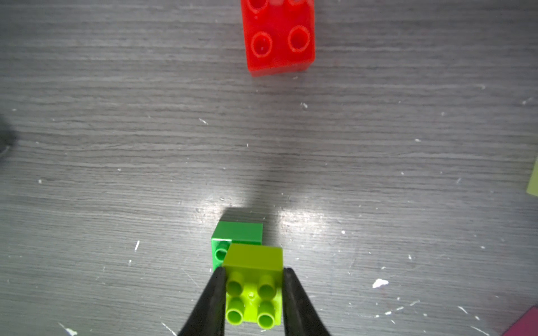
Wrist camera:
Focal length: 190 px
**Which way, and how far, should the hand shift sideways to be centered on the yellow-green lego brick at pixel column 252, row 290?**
left: 0.4 centimetres

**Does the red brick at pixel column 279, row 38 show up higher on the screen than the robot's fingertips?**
yes

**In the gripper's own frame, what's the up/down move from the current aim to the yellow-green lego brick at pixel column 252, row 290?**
down: 0.1 centimetres

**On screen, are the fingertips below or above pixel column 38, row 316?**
above

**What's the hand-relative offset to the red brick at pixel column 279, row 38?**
right: 0.8 centimetres, up: 9.9 centimetres, forward: 3.7 centimetres

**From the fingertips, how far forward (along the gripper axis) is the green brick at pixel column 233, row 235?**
2.6 centimetres

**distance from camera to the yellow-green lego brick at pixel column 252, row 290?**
9.0 centimetres

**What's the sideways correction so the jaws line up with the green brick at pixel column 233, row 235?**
left: 1.8 centimetres

